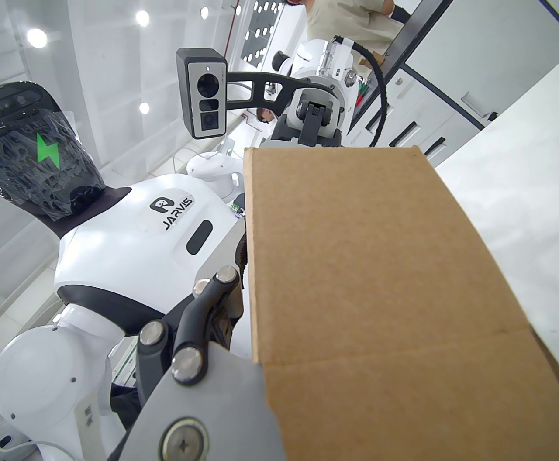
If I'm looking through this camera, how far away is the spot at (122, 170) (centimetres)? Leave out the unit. 432.8
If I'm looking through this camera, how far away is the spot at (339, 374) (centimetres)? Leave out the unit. 5.2
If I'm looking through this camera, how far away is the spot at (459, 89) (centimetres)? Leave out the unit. 66.1
